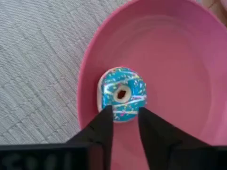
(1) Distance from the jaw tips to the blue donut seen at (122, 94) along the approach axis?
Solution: The blue donut seen at (122, 94) is 3.1 centimeters ahead.
